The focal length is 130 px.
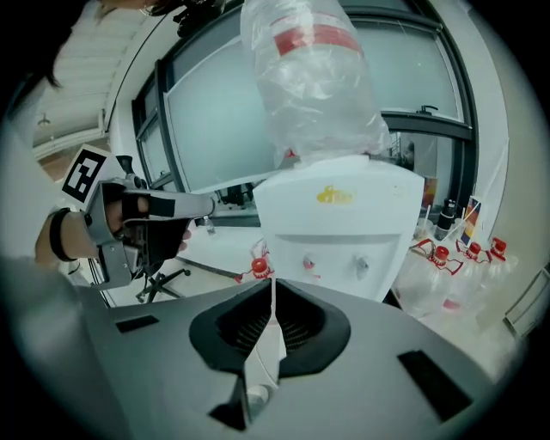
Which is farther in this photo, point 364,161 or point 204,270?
point 204,270

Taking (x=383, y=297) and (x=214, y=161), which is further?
(x=214, y=161)

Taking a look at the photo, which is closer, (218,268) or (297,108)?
(297,108)

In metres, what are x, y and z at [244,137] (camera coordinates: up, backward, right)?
(0.610, -0.874, -0.228)

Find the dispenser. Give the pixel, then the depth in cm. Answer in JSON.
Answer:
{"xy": [344, 232], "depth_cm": 21.4}

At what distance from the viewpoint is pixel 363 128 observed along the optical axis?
7.06 inches

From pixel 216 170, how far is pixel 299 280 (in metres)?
1.136

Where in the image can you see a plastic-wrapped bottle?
(313, 77)

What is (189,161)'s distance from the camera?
3.830 ft

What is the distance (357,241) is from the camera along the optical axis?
0.838 feet

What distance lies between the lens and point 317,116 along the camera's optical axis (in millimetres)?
174

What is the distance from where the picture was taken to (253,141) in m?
0.870

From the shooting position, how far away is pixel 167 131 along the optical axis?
1.039 meters

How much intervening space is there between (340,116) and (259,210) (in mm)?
225

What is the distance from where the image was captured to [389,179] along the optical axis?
150mm

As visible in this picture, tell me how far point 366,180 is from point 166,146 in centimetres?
178.1

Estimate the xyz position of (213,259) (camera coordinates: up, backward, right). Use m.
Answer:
(-0.386, -1.117, -0.571)

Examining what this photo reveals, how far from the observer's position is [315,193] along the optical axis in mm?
204

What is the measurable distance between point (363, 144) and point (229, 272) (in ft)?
4.130
